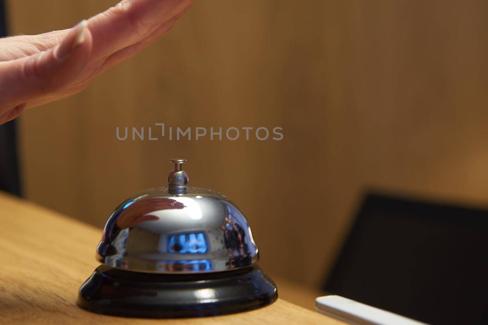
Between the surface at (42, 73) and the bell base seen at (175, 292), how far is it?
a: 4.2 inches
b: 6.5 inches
a
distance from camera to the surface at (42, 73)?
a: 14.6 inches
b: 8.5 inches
a
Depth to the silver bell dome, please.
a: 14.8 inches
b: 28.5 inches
a
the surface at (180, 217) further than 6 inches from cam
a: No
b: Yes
b
